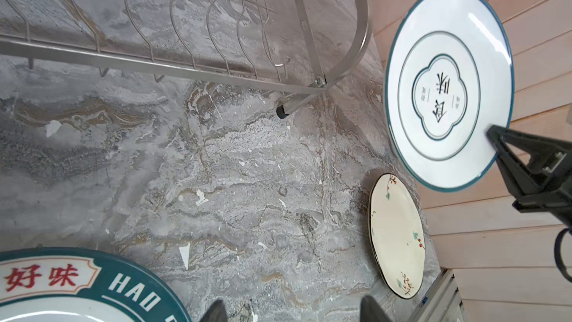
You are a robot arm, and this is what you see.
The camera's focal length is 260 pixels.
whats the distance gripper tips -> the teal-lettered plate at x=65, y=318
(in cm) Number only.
16.8

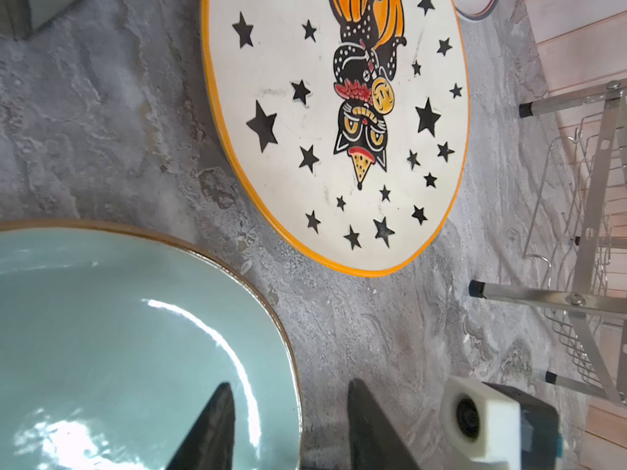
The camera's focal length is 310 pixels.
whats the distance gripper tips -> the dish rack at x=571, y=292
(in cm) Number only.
28.1

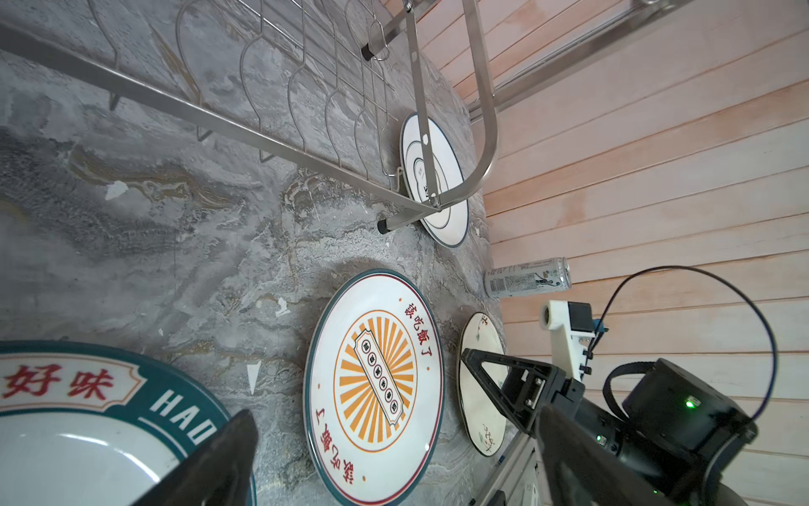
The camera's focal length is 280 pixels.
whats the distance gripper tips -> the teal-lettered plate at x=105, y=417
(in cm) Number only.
14.5

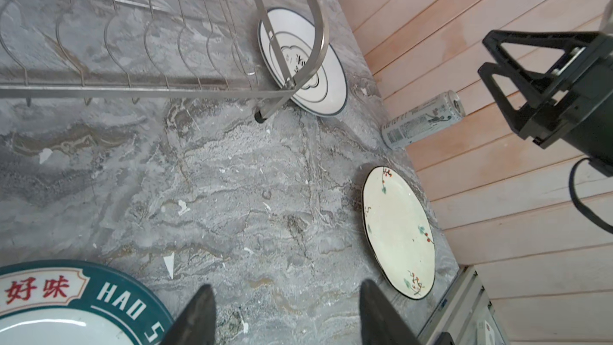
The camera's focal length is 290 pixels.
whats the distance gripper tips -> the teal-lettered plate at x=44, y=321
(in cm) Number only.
20.3

